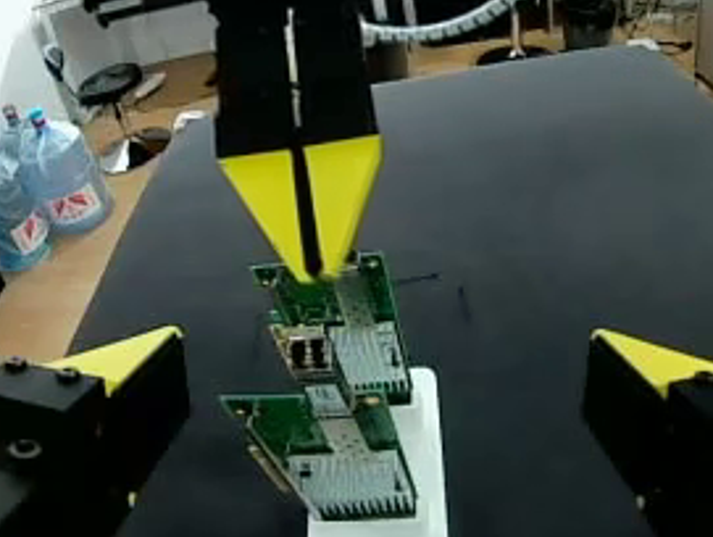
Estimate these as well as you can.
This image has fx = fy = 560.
What is the distance between the camera and the spot at pixel column 77, row 293? In centimeters, please. -> 171.8
Estimate how far the spot at pixel column 524, row 496 lies from the spot at pixel column 272, row 448 in the physical scene. In centimeters, please. -> 16.2
depth check: the spot at pixel column 524, row 496 beyond the cards at column 319, row 454? -> Yes.
Would you say the spot at pixel column 164, row 290 is behind the spot at pixel column 661, row 80, depth-wise, from the camera's view? -> No.
Give an estimate of the distance between the spot at pixel column 661, row 80 and the cards at column 319, row 454. In centimeters, please. -> 61.2
checking depth order, the spot at pixel column 272, row 448 or the spot at pixel column 272, row 69 nearer the camera? -> spot at pixel column 272, row 69
Quick check: how far is the spot at pixel column 272, row 69 from the spot at pixel column 164, row 290? In centimeters, please. -> 38.8
